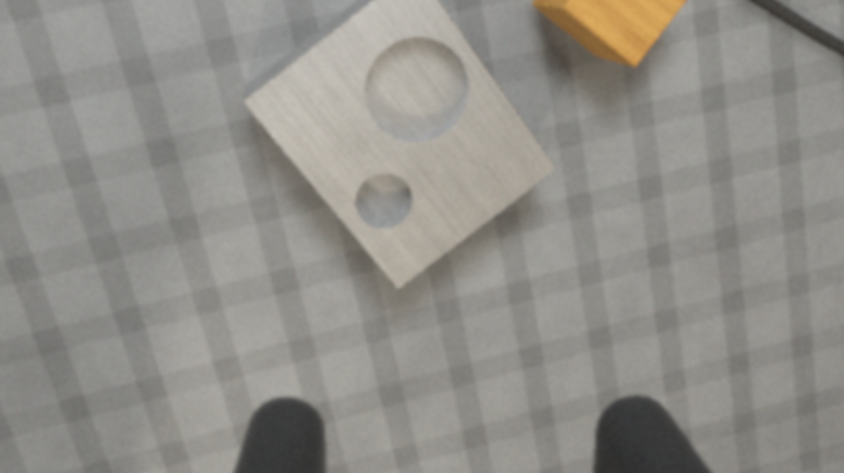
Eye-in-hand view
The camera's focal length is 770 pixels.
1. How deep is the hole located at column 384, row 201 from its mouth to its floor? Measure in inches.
Approx. 0.5 inches.
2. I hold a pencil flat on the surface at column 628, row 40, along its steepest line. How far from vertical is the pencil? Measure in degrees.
Approx. 89 deg.
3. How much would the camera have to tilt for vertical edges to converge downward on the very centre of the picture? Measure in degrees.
Approx. 22 deg.
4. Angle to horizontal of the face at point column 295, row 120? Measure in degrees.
Approx. 0 deg.
